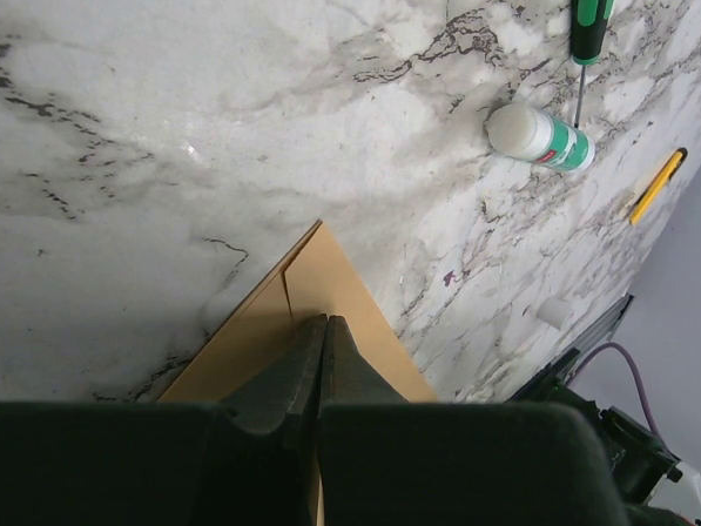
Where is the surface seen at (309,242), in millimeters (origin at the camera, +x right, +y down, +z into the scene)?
(-12, -6, 129)

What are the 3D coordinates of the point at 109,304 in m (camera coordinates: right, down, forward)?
(-0.050, 0.009, 0.095)

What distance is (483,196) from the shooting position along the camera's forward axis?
0.638 feet

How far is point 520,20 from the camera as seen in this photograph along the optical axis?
0.151 meters

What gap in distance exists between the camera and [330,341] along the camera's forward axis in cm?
11.7

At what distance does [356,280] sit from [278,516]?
0.322ft

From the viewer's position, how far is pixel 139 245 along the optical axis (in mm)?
94

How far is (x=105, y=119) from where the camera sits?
0.078 meters

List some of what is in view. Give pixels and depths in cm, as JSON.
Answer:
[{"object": "envelope", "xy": [334, 280], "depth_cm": 14.6}, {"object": "green screwdriver", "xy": [591, 9], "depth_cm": 16.2}, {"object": "green label", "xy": [567, 148], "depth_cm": 18.2}]

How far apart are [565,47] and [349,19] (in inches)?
4.68

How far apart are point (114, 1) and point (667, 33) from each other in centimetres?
29.8

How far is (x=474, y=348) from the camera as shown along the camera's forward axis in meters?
0.292

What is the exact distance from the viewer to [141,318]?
103 mm

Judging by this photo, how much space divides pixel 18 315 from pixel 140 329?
25 millimetres

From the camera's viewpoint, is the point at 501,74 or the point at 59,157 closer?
the point at 59,157

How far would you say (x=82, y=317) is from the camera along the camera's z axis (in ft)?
0.303

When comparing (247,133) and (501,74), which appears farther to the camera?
(501,74)

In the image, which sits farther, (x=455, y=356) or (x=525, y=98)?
(x=455, y=356)
